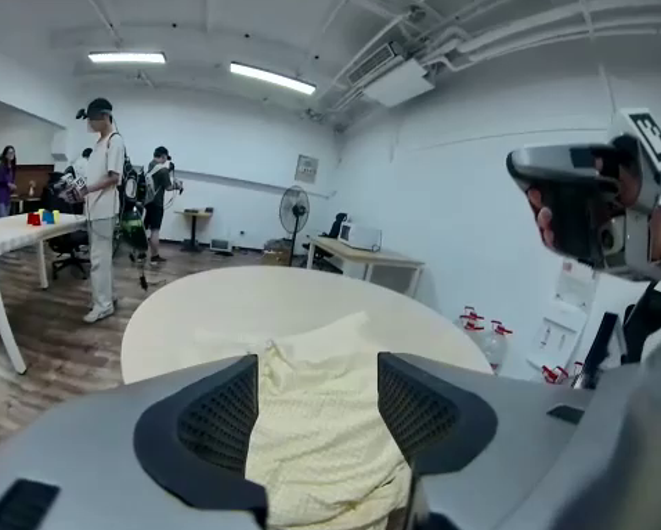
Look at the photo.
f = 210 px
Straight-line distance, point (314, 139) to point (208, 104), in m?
2.68

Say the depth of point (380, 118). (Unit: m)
3.56

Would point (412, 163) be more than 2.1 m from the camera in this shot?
yes

